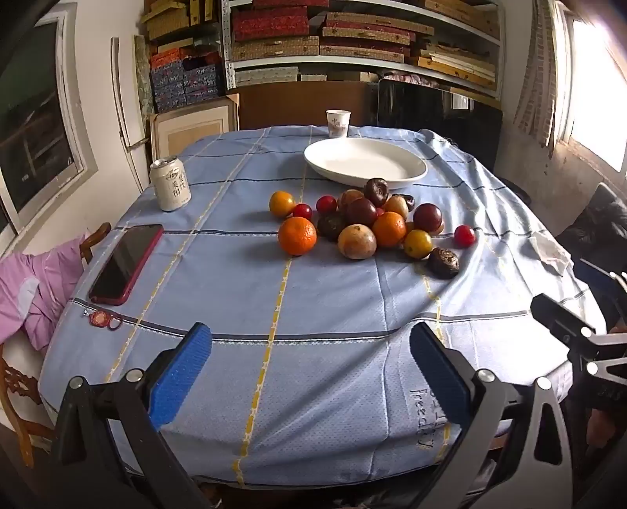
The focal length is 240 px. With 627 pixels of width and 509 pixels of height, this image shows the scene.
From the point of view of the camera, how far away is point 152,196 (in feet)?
1.380

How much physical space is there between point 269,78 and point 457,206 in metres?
1.413

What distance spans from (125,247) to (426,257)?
17.37 inches

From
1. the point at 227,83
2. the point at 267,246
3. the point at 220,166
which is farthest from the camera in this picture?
the point at 227,83

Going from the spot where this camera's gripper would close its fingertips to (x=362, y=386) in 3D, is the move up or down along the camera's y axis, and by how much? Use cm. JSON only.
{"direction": "down", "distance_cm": 5.8}

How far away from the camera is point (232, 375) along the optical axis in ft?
0.561

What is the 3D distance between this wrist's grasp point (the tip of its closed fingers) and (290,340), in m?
0.076

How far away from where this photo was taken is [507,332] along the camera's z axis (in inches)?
7.28

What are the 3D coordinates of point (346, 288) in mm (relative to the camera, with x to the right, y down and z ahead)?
(38, 31, 246)

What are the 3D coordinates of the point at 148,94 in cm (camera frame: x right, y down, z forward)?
(-114.1, -115.9, 111.2)

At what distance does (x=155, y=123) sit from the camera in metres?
1.196

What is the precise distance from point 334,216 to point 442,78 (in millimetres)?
1628

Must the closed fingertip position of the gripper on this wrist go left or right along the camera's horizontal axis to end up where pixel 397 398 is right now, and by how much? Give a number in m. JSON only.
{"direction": "right", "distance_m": 0.063}

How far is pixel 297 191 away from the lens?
16.11 inches

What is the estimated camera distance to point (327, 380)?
0.531ft

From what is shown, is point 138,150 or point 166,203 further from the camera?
point 138,150

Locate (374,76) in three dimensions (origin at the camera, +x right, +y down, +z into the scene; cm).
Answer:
(42.9, -120.5, 121.9)

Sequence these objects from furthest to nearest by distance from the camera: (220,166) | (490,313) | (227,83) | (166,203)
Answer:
(227,83), (220,166), (166,203), (490,313)

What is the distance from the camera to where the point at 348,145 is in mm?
542

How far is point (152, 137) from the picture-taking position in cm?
123.6

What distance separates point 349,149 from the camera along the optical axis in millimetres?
539

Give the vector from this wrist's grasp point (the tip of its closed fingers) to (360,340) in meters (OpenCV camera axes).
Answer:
(0.042, 0.034, 0.059)

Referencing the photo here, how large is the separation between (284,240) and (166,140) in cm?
155.6

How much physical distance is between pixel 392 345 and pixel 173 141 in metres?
1.692

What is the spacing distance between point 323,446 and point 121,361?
0.212 metres

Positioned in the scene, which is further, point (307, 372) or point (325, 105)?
point (325, 105)

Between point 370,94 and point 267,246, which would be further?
point 370,94
